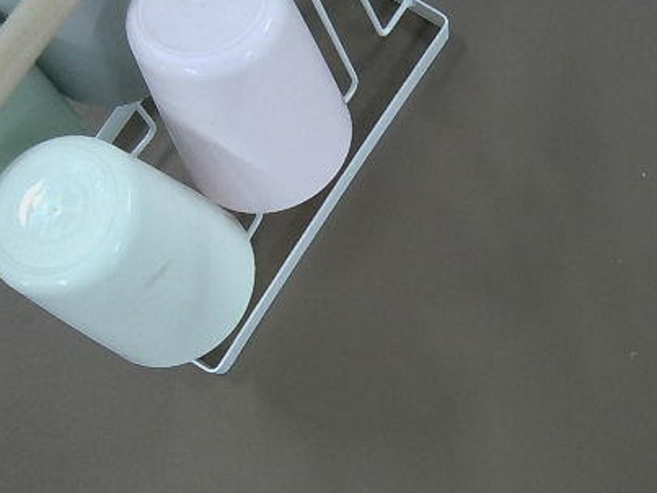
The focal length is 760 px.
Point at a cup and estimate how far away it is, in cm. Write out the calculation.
Pixel: (245, 92)
Edge pixels: (163, 117), (313, 42)
Size in the image = sqrt((313 - 163)^2 + (117 - 42)^2) = 168 px
Actual size ≈ 6.2 cm
Depth = focal length * actual size / size in the image = 760 * 6.2 / 168 = 28.0 cm
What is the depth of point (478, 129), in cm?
41.3
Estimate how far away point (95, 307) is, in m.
0.258
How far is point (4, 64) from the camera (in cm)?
24.8
